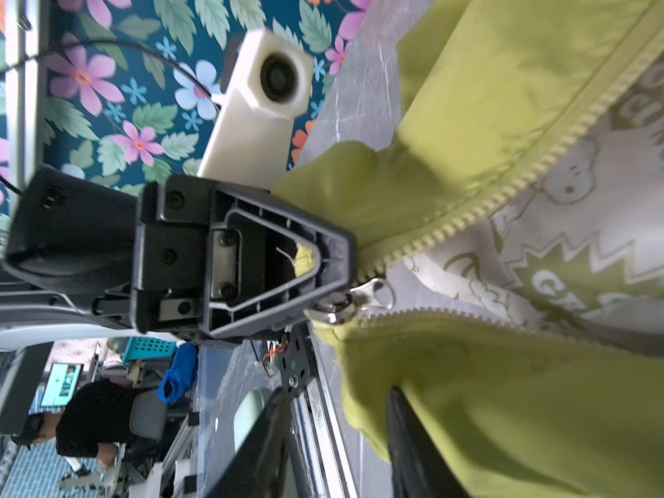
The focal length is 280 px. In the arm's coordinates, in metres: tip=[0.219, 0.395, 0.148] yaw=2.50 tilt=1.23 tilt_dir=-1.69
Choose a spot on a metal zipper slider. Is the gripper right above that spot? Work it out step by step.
Metal zipper slider: pixel (339, 306)
Spot straight below the gripper: (373, 398)
Offset right in the image ≈ 0.007 m, after correcting for the viewing angle (in raw pixels, the point is left of the landing spot)
Offset up in the image ≈ 0.028 m
Image right, in the arm's axes = (cos(yaw), sin(yaw)) = (cos(2.50), sin(2.50)) = (-0.801, 0.598)
Image up, in the arm's axes = (-sin(yaw), cos(yaw)) = (-0.598, -0.801)
Move = offset right × image right + offset up × image up = 0.007 × (-0.801, 0.598) + 0.028 × (-0.598, -0.801) = (-0.022, -0.018) m
New position = tip + move = (0.219, 0.395) + (-0.022, -0.018) = (0.197, 0.377) m
Distance to move = √((-0.022)² + (-0.018)²) = 0.028 m
Lined up (within 0.02 m)? 0.028 ≥ 0.02, so no
